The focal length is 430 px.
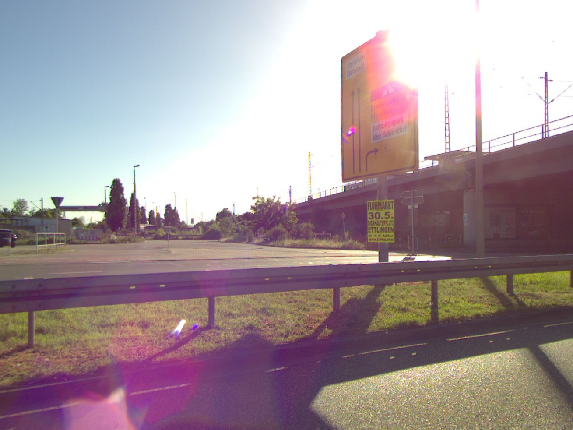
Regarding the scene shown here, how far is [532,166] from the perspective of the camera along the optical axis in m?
30.9

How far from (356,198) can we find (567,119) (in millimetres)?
37564

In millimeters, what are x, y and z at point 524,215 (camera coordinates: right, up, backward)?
(20694, -48, -38495)

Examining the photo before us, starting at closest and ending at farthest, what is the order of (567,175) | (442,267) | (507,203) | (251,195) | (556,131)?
1. (442,267)
2. (556,131)
3. (567,175)
4. (507,203)
5. (251,195)

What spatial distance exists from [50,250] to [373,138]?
1992 cm

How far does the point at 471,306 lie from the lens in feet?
21.3

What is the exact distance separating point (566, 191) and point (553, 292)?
38878 millimetres

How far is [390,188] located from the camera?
5195cm

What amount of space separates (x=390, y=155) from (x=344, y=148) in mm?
1679

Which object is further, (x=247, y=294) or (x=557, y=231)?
(x=557, y=231)

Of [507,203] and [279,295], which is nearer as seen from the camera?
[279,295]

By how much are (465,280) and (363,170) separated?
3.17 meters

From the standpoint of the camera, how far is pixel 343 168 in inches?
416

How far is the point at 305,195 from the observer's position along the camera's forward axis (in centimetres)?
7780

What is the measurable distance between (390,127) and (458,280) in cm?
343

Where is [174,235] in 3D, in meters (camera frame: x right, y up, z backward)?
(-20.41, -3.58, -77.76)

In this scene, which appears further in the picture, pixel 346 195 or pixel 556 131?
pixel 346 195

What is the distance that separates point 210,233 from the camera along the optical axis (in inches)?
3066

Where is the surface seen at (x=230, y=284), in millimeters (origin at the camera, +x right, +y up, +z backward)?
(-681, -805, -5149)

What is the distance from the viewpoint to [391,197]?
190ft

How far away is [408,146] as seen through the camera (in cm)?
876

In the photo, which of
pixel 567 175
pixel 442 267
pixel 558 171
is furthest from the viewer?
pixel 567 175

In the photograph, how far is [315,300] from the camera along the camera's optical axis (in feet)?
22.6
